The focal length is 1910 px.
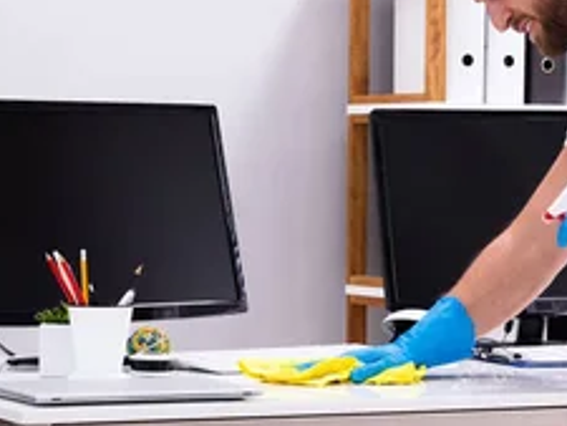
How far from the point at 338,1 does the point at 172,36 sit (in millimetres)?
382

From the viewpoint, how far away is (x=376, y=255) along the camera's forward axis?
394 cm

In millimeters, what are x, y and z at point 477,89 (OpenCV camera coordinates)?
(380, -242, 3739)

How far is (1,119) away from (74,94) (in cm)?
123

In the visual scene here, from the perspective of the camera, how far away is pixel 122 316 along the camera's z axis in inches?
93.3

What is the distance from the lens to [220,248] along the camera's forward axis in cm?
269

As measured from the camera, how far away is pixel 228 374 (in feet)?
8.17

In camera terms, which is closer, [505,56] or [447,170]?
[447,170]

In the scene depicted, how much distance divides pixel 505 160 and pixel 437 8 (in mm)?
787

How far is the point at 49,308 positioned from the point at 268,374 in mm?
299

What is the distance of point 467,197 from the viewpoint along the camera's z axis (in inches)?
116

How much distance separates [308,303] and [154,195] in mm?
1365

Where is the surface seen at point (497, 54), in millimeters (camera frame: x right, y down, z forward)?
(422, -313, 3764)

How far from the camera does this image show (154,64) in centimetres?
381

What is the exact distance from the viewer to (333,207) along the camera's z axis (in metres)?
3.99

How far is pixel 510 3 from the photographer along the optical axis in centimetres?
244

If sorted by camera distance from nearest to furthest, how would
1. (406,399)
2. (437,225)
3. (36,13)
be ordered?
(406,399) < (437,225) < (36,13)

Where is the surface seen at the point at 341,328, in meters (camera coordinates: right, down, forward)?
(0.12, 0.24, 3.98)

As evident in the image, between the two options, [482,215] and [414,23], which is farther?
[414,23]

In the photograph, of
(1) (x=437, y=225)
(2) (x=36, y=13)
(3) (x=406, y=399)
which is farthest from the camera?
(2) (x=36, y=13)

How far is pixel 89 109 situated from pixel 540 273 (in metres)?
0.64

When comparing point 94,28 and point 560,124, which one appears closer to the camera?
point 560,124

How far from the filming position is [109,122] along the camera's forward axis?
261cm
